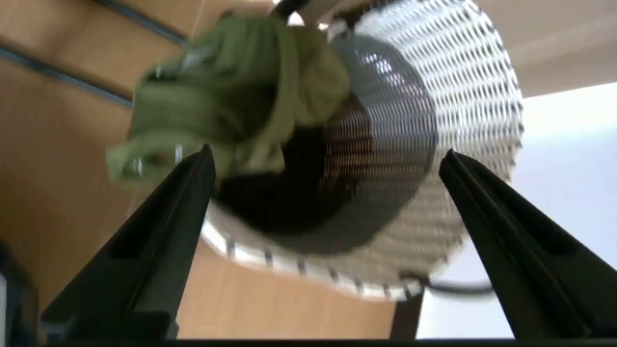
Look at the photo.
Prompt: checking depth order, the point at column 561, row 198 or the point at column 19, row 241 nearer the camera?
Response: The point at column 19, row 241 is closest.

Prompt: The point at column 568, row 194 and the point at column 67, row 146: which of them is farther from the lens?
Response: I think the point at column 568, row 194.

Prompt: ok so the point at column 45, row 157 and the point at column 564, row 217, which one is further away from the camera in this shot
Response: Looks like the point at column 564, row 217.

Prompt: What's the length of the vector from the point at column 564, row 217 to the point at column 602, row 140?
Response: ~7.8 inches

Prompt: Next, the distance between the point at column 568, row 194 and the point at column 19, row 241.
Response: Approximately 44.4 inches.

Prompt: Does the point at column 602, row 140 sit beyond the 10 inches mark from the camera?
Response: Yes.

